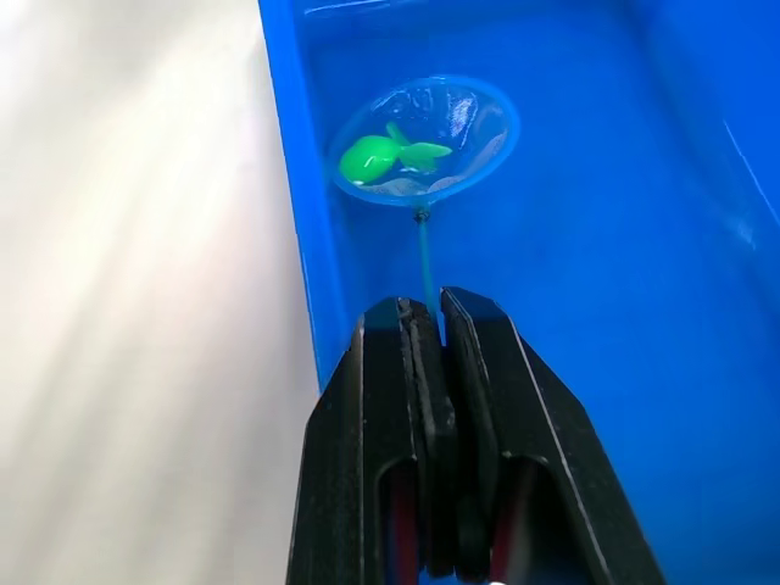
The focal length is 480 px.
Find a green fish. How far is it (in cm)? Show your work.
Pixel: (372, 155)
Opposite edges: (340, 159), (430, 143)
Span in the image = sqrt((430 - 340)^2 + (159 - 143)^2) = 91 px
Real span ≈ 3.5 cm
Depth = focal length * real span / span in the image = 480 * 3.5 / 91 = 18.5 cm
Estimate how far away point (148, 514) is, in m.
0.17
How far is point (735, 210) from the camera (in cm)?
19.7
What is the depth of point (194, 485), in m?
0.17
